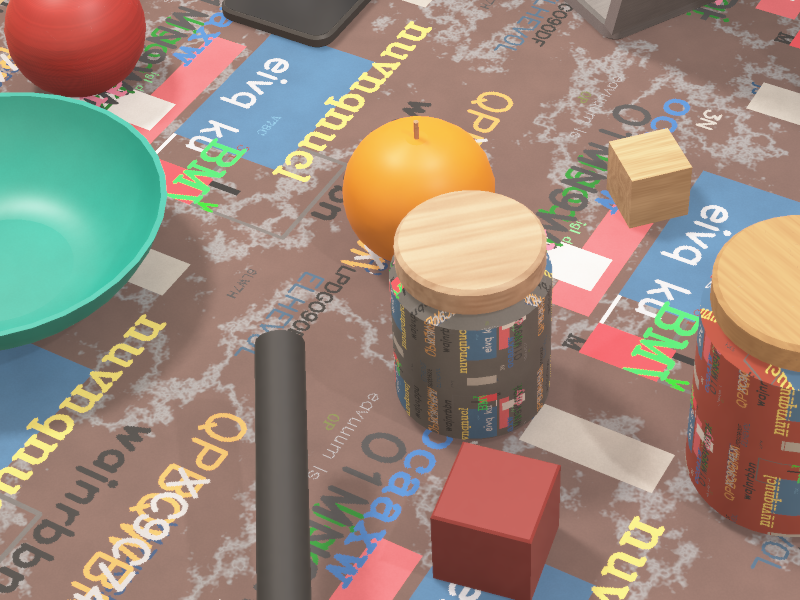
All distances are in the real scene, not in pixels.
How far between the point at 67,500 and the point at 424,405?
16.6 cm

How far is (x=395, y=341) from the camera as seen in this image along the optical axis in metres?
0.85

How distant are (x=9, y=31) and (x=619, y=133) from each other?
33.1cm

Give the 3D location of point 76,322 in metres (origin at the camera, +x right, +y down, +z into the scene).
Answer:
(-0.152, 0.011, 0.891)

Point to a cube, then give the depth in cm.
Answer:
[495,521], 77.9 cm

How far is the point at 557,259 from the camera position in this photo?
3.108 feet

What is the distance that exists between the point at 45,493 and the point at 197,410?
81 millimetres

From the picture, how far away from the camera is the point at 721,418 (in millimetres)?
785

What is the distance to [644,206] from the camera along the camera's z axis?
0.95 metres

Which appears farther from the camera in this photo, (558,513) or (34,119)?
(34,119)

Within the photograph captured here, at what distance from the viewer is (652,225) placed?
0.96 meters

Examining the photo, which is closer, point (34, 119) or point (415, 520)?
point (415, 520)

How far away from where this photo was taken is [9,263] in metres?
0.95

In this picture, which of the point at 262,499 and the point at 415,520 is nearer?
the point at 262,499

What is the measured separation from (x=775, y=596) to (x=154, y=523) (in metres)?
0.27

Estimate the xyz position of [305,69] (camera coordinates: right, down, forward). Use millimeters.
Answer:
(-53, -129, 1062)

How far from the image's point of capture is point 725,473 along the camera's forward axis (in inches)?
31.65

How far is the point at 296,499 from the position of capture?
77.2cm
